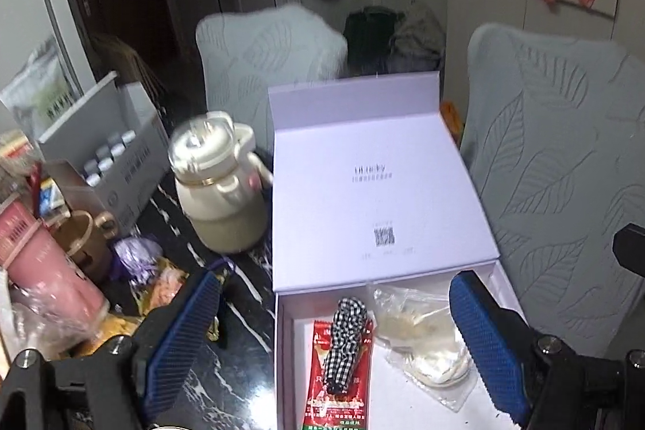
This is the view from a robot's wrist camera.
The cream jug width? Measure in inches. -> 3.8 in
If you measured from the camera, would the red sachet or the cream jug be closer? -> the red sachet
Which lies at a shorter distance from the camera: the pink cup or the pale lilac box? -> the pale lilac box
